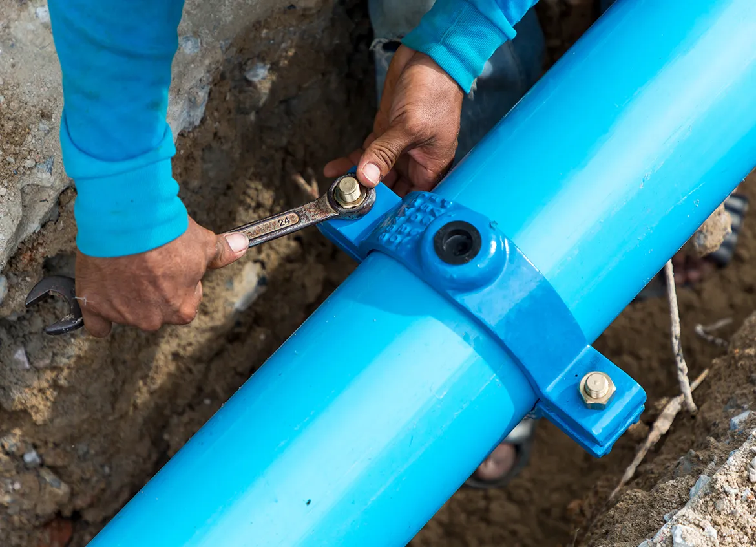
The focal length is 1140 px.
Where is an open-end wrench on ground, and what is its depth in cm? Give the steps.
Pixel: (258, 232)
Edge pixels: (26, 305), (373, 190)
Size in the image = sqrt((373 - 26)^2 + (305 - 190)^2) = 366 px
True size: about 29.0 cm
Depth = focal length * true size / size in the image = 1140 * 29.0 / 366 = 90.3 cm
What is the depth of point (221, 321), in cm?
114.7
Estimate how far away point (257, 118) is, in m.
1.101
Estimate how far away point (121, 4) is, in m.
0.783
